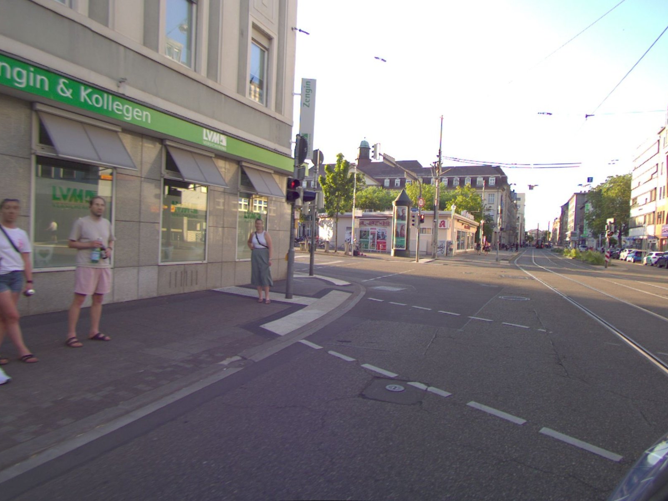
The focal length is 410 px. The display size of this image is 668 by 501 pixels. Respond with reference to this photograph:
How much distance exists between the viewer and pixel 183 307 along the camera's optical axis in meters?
7.70

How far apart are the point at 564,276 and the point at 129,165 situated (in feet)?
59.5

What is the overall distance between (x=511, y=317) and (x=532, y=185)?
2673 centimetres

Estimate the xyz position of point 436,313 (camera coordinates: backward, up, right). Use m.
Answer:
(-8.34, -1.20, 2.03)

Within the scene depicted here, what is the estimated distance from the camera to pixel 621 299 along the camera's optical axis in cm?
1126

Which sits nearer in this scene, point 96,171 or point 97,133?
point 97,133

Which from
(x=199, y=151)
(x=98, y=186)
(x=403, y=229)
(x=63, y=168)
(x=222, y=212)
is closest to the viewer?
(x=98, y=186)

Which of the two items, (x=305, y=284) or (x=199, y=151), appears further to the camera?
(x=305, y=284)

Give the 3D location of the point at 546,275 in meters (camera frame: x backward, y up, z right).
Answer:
(-18.40, -1.05, 9.32)

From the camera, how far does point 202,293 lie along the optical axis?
9216 millimetres

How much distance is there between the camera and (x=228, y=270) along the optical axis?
35.4 ft

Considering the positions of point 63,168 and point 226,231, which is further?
point 63,168

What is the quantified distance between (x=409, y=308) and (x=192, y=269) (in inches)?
198

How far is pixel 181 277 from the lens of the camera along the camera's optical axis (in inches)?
368

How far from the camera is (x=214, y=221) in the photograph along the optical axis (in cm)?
1022

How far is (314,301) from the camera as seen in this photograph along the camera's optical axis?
9.22 metres

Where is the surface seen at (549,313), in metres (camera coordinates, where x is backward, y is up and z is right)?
(-8.70, -1.26, 4.45)

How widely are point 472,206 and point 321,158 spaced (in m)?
51.7

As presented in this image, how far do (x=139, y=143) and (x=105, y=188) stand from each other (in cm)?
109

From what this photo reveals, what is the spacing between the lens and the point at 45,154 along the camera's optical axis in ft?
21.9

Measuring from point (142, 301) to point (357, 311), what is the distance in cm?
416

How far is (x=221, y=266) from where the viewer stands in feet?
34.6

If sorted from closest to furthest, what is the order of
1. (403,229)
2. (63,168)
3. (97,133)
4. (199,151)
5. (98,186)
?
(97,133), (98,186), (199,151), (63,168), (403,229)
